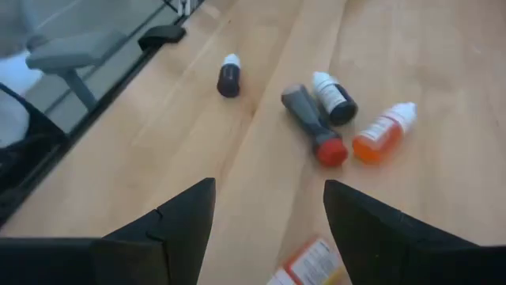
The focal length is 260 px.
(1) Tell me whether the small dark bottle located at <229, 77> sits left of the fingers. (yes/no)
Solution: Yes
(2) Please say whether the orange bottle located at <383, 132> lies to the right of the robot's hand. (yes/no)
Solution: Yes
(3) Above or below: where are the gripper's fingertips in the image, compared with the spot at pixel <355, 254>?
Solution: Above
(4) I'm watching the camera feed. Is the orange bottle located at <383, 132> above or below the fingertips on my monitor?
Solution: Above
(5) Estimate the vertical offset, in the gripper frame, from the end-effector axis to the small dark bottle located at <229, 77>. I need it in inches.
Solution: Up 1.3 inches
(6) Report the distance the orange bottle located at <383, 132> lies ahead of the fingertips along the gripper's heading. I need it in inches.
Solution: About 1.8 inches
